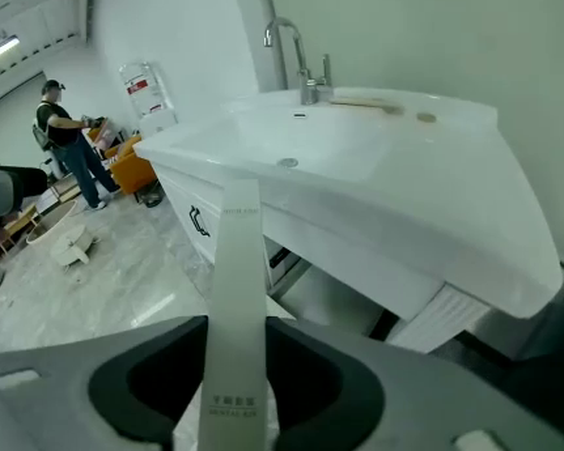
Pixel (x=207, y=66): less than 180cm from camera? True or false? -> true
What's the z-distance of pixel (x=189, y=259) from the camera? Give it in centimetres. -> ~114.6cm
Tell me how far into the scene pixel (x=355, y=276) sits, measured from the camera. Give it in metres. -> ~0.243m
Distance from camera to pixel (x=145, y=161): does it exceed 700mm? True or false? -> true
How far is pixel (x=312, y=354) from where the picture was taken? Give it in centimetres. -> ~6.7cm
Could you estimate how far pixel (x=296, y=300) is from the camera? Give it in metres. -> ~0.548m
